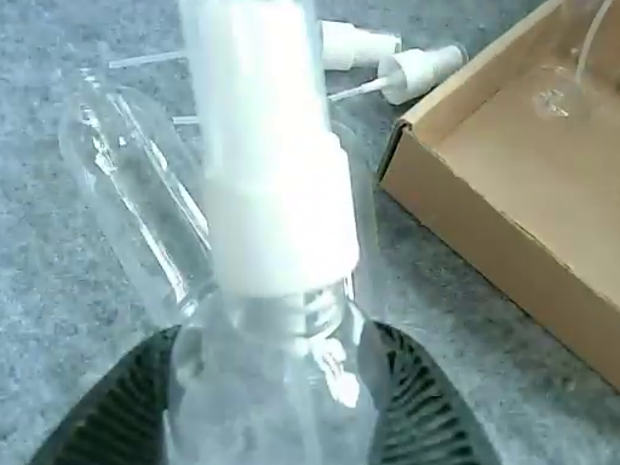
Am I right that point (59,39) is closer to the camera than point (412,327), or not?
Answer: No
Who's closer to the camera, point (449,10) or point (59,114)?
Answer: point (59,114)
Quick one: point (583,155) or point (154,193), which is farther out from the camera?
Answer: point (583,155)
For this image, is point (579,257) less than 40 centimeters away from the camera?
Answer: Yes
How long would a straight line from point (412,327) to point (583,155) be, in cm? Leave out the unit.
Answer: 12.9
